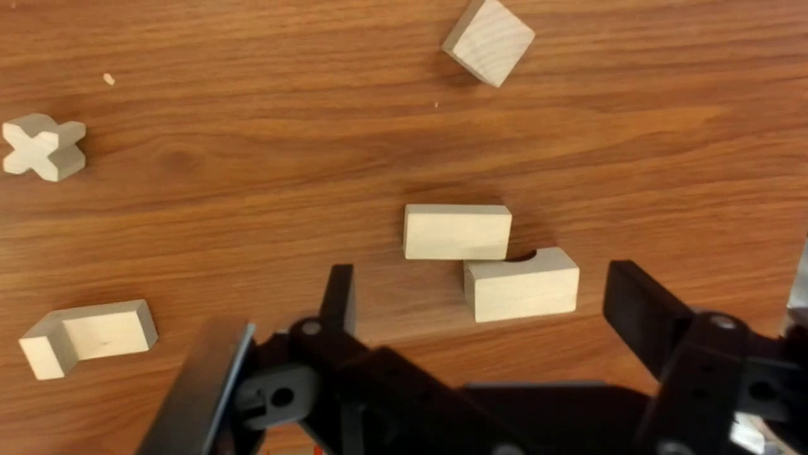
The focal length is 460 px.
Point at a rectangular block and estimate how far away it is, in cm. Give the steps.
Pixel: (452, 232)
Edges: (404, 231), (509, 231)
Span in the image = 509 − 404 = 105 px
True span ≈ 6.2 cm
Distance = focal length × true span ÷ span in the image = 460 × 6.2 ÷ 105 = 27.2 cm
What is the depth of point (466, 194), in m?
0.281
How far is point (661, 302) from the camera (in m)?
0.130
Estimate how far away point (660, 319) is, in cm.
12.9
